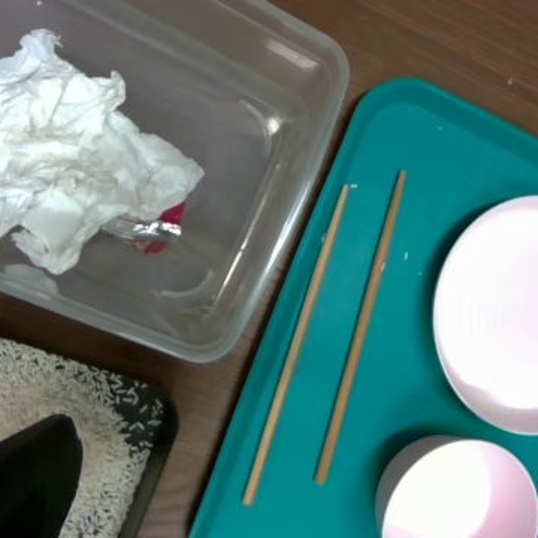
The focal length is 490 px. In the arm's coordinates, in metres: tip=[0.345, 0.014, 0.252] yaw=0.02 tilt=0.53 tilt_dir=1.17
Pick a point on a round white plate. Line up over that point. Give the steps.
Round white plate: at (537, 316)
Spot straight below the gripper: (229, 328)
Error right in the picture ≈ 0.248 m
Error up in the picture ≈ 0.006 m
Picture right, in the arm's axes = (cos(yaw), sin(yaw)) = (cos(0.02), sin(0.02)) = (1.000, 0.020)
Picture up, in the arm's axes = (-sin(yaw), cos(yaw)) = (-0.020, 1.000)
Move = error right × picture right + error up × picture up = 0.248 × (1.000, 0.020) + 0.006 × (-0.020, 1.000) = (0.248, 0.011) m
Target = tip + move = (0.345, 0.014) + (0.248, 0.011) = (0.593, 0.025) m
Distance to move = √(0.248² + 0.011²) = 0.248 m
Lined up to begin with (within 0.02 m)? 0.248 ≥ 0.02, so no
